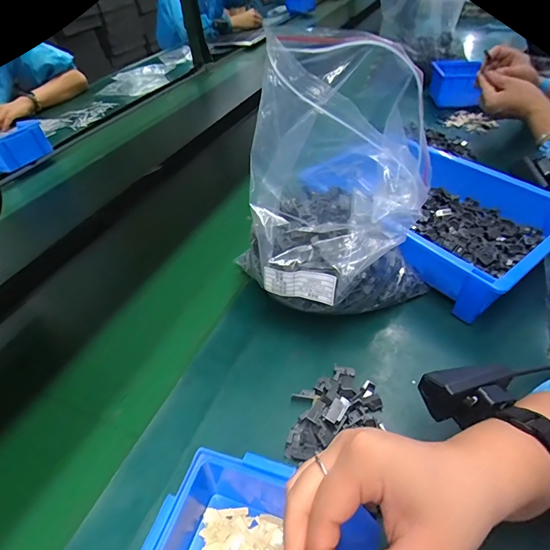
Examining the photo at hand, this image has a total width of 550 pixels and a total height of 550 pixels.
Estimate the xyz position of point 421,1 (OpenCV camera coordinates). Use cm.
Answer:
(35.3, -65.7, 90.0)

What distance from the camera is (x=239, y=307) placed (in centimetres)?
45.9

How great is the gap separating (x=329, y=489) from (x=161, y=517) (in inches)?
4.62

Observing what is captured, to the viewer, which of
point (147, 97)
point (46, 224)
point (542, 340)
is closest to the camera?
point (542, 340)

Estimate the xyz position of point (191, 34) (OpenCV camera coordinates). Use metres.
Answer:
(-0.277, -0.800, 1.243)

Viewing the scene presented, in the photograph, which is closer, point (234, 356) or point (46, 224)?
point (234, 356)

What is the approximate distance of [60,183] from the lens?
0.825 m

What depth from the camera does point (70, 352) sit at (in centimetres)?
59.8

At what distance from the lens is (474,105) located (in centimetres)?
77.6

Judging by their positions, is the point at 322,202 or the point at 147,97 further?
the point at 147,97

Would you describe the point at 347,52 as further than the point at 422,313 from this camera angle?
No

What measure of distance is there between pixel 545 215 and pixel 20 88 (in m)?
1.403

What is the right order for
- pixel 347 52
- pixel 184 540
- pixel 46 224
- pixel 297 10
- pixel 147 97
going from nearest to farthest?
pixel 184 540, pixel 347 52, pixel 46 224, pixel 147 97, pixel 297 10

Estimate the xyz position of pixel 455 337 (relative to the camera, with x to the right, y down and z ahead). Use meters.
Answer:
(0.197, 0.068, 0.410)

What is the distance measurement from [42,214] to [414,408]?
33.19 inches

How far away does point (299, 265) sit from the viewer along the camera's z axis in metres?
0.364

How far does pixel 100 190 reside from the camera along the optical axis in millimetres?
868

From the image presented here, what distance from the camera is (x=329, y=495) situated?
195 mm

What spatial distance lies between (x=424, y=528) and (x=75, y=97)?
1476 mm

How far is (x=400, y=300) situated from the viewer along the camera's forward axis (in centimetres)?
44.5

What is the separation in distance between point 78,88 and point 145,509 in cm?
136.1

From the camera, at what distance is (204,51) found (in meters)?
1.281

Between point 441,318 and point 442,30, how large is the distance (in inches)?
31.62
